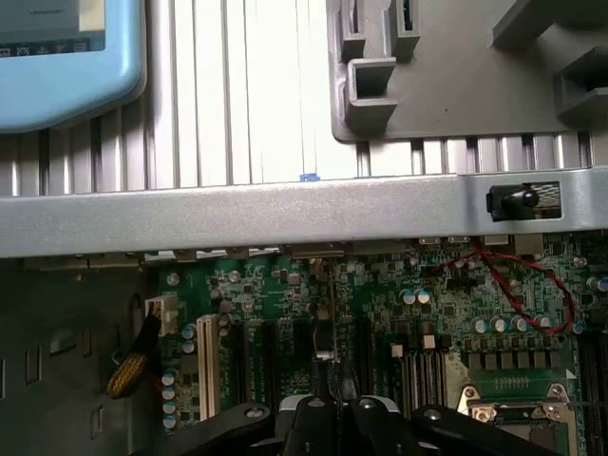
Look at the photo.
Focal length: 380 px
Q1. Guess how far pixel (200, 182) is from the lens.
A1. The camera is 26.4cm from pixel (200, 182).

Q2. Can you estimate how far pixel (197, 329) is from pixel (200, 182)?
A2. Somewhere around 10.0cm.

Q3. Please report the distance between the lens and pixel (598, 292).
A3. 24.2cm, roughly.

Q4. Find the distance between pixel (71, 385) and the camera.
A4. About 17.3cm from the camera.

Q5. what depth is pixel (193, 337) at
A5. 24.7cm or so.

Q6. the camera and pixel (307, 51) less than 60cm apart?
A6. yes

